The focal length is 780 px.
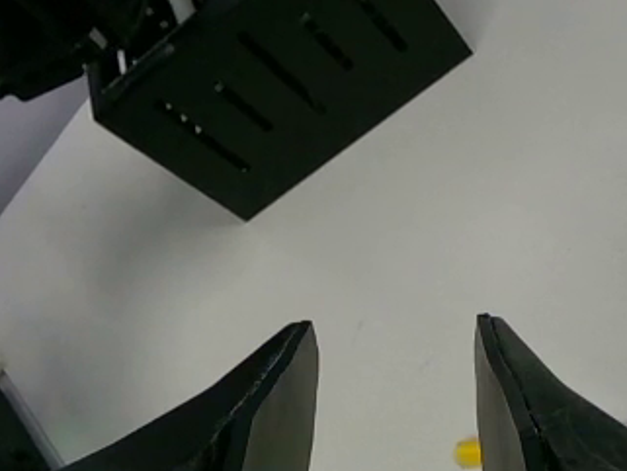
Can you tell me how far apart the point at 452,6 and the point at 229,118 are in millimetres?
167

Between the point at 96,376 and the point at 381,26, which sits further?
the point at 96,376

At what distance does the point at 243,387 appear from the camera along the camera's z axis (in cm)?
10.9

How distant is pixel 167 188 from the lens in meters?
0.605

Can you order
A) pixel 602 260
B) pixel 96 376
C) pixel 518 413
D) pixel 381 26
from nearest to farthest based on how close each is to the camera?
pixel 518 413 < pixel 602 260 < pixel 381 26 < pixel 96 376

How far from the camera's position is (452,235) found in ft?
1.379

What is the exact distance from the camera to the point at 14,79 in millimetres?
380

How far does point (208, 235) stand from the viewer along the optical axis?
0.550 meters

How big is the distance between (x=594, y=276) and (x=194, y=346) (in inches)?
10.38

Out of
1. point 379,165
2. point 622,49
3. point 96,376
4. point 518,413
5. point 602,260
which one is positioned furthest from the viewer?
point 96,376

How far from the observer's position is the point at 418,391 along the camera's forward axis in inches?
15.36

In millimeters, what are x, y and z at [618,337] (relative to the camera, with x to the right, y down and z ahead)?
(139, 46, 337)

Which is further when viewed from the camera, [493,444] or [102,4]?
[102,4]

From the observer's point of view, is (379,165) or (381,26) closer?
(381,26)

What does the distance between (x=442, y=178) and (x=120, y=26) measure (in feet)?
0.619

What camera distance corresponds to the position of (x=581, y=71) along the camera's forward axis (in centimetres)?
41.5

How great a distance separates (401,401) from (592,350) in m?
0.103

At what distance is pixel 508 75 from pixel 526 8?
0.162 ft

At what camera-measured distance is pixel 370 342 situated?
0.423 metres

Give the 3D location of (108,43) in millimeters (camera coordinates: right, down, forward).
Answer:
(-95, -90, 379)

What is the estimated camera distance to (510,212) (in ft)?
1.321

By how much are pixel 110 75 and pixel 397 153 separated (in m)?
0.173

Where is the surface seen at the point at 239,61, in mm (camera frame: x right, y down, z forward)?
(-39, -95, 433)
